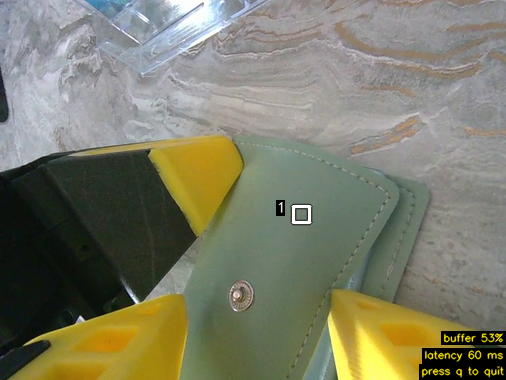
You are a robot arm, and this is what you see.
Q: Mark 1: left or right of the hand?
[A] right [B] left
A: A
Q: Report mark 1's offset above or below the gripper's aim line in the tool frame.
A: Up 0.02 m.
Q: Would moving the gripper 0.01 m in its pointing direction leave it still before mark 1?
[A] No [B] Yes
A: B
